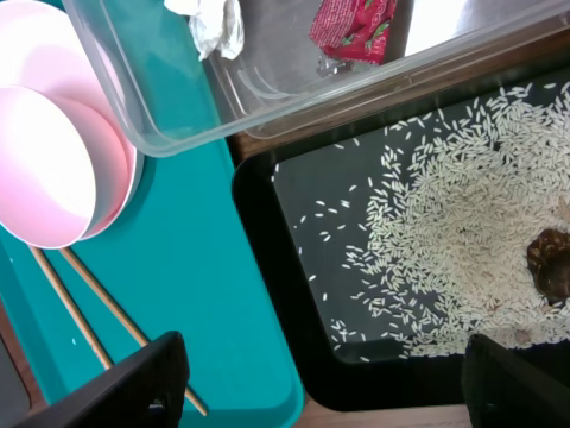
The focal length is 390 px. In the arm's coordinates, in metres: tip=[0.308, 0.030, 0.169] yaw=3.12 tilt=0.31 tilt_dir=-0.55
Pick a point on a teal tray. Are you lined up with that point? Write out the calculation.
Teal tray: at (169, 260)
Spot straight below the gripper: (394, 197)
Error right in the picture: about -0.187 m
Error up in the picture: about -0.070 m
Picture right, in the arm's axes = (cos(yaw), sin(yaw)) = (cos(3.12), sin(3.12)) = (-1.000, 0.022)
Picture up, in the arm's axes = (-sin(yaw), cos(yaw)) = (-0.022, -1.000)
Move = error right * picture right + error up * picture up = -0.187 * (-1.000, 0.022) + (-0.070) * (-0.022, -1.000) = (0.189, 0.066) m
Target = tip + move = (0.308, 0.030) + (0.189, 0.066) = (0.497, 0.096) m
Length of the move = sqrt(0.189^2 + 0.066^2) = 0.200 m
Lined up (within 0.02 m)? 0.200 >= 0.02, so no
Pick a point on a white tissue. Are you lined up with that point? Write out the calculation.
White tissue: at (216, 30)
Spot straight below the gripper: (394, 197)
Error right in the picture: about -0.111 m
Error up in the picture: about 0.103 m
Picture right, in the arm's axes = (cos(yaw), sin(yaw)) = (cos(3.12), sin(3.12)) = (-1.000, 0.022)
Picture up, in the arm's axes = (-sin(yaw), cos(yaw)) = (-0.022, -1.000)
Move = error right * picture right + error up * picture up = -0.111 * (-1.000, 0.022) + 0.103 * (-0.022, -1.000) = (0.109, -0.105) m
Target = tip + move = (0.308, 0.030) + (0.109, -0.105) = (0.417, -0.075) m
Length of the move = sqrt(0.109^2 + (-0.105)^2) = 0.151 m
Lined up (within 0.02 m)? 0.151 >= 0.02, so no
